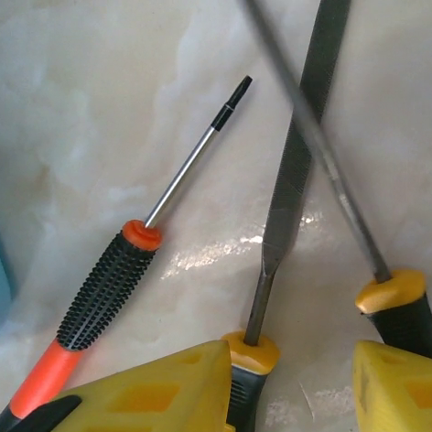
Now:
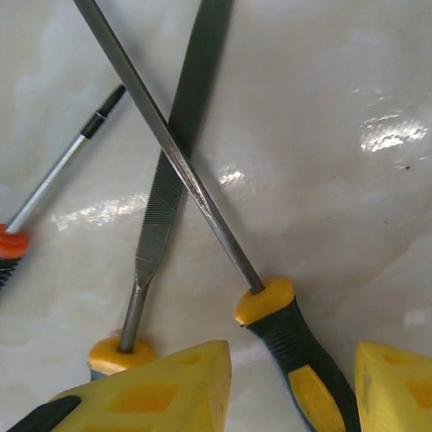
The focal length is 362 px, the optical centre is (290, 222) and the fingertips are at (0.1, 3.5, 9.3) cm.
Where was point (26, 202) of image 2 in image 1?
[161, 199]
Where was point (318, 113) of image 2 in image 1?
out of view
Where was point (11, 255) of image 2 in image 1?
[149, 247]
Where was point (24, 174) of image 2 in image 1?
[159, 174]
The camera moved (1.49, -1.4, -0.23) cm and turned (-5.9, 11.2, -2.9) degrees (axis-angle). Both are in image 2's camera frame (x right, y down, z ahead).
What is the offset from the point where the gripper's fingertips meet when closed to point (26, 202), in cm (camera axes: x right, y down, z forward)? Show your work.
Match in image 1: (161, 199)
Lens distortion: small
Corrected for the turn = (161, 199) rotated by (5.9, -11.2, 2.9) degrees = (74, 148)
Parallax in y = 148 − 202 = -54 px
Pixels from centre = 148 − 222 = -74 px
Depth = (focal length × move down − pixels from centre × move ahead) / parallax = (362 × (-1.4) − (-74) × (-0.23)) / (-54) = (-506.8 − 17.02) / (-54) = -523.82 / (-54) = 9.7 cm
Right of the camera = (x − centre x) × depth / focal length = (26 − 290) × 9.7 / 362 = -7.1 cm
Down from the camera = (y − centre y) × depth / focal length = (202 − 222) × 9.7 / 362 = -0.5 cm
Offset = (right, down, depth) − fingertips = (-7.1, -0.5, 9.7) − (0.1, 3.5, 9.3) = (-7.2, -4.0, 0.4) cm
Is that point where the fingertips would close? no
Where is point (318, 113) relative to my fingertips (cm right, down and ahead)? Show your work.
Match in image 1: out of view, so can't triangulate
Depth by eye ≈ 9.0 cm
Right of the camera = (x − centre x) × depth / focal length = (318 − 290) × 9.0 / 362 = 0.7 cm
Down from the camera = (y − centre y) × depth / focal length = (113 − 222) × 9.0 / 362 = -2.7 cm
Offset = (right, down, depth) − fingertips = (0.7, -2.7, 9.0) − (0.1, 3.5, 9.3) = (0.6, -6.2, -0.3) cm
Is that point where the fingertips would close? no
